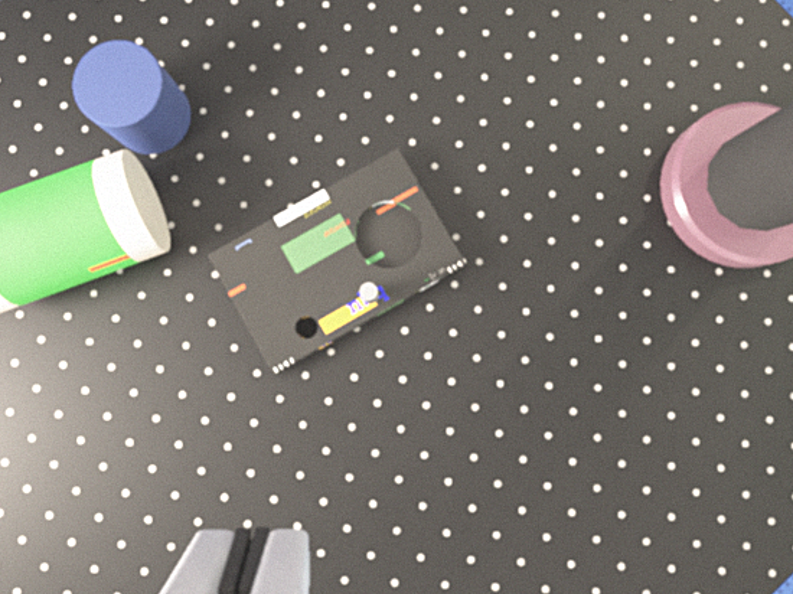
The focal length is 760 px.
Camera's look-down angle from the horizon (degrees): 86°
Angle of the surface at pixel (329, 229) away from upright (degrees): 90°
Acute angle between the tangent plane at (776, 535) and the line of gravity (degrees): 90°
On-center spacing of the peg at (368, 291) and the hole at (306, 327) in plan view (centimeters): 3.8 cm
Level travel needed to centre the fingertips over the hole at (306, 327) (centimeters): 5.2 cm
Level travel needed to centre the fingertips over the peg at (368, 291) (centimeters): 6.4 cm
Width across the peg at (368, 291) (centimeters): 0.9 cm
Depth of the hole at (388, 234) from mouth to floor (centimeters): 0.5 cm
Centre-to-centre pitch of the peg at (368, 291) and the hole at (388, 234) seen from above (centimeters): 3.5 cm
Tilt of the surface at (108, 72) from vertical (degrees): 90°
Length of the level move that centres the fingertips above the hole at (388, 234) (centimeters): 9.9 cm
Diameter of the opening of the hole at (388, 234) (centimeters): 3.7 cm
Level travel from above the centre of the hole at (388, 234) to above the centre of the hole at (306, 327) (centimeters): 6.7 cm
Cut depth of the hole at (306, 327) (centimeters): 1.3 cm
